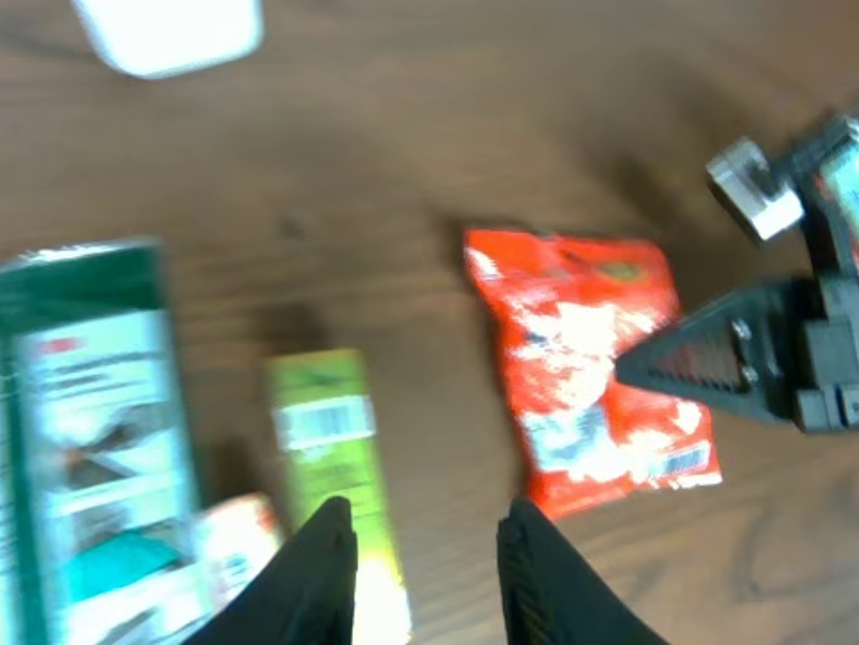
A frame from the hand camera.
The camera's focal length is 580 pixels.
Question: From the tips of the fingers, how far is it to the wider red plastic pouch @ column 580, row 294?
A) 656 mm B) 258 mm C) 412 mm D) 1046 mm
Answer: B

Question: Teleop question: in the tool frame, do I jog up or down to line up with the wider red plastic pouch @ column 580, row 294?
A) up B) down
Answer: B

